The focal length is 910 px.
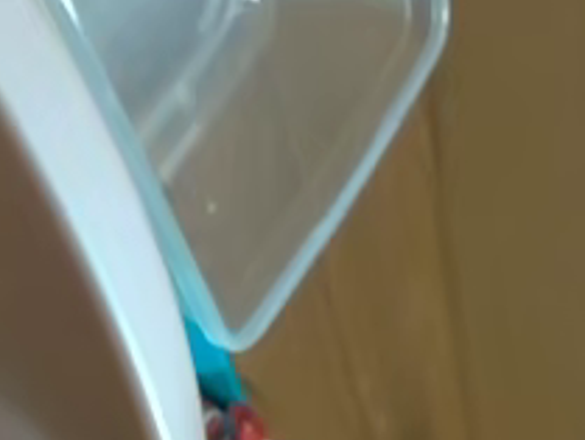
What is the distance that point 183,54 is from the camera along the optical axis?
1.324 feet

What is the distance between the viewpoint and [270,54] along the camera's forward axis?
1.463 ft

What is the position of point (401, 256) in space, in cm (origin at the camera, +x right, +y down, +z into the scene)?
(8.1, 2.7, 71.2)

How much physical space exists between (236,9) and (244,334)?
18.6cm

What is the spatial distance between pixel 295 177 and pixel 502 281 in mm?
468

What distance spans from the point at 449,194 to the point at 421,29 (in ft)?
1.219

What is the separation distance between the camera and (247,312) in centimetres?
31.3

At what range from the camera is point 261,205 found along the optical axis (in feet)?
1.161

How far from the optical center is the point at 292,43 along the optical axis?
433 millimetres

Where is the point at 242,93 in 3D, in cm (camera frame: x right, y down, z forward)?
(-2.6, -6.3, 44.9)

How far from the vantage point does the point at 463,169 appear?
2.339ft

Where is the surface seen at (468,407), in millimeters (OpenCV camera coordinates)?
(179, 193, 971)

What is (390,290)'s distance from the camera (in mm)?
709

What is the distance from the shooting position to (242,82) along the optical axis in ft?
1.469

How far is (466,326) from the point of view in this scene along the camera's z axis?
33.96 inches
